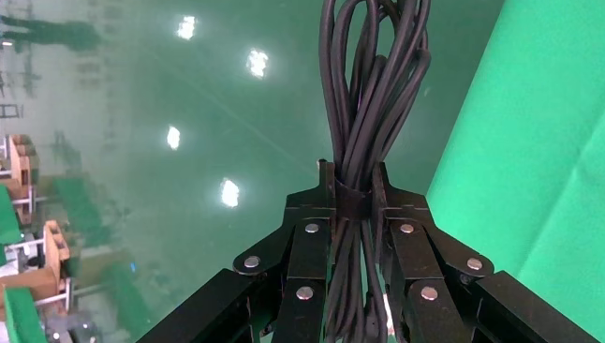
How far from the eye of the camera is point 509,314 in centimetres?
8.9

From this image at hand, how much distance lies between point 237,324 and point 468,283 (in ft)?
0.192

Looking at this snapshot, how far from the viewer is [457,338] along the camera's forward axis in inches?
3.15

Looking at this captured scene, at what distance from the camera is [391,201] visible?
0.449 feet

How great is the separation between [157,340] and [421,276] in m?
0.060

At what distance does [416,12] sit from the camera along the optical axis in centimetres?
13.9

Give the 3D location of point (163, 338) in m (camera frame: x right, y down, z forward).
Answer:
(-0.028, 0.033, 0.084)

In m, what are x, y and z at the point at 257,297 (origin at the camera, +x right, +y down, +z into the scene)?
(-0.011, 0.031, 0.101)

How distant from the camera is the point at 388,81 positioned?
0.141m

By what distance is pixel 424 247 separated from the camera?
109mm

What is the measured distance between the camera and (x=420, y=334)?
8.2 cm

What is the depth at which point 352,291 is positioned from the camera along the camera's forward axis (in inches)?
6.18

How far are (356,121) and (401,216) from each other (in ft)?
0.136

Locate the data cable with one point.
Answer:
(376, 51)
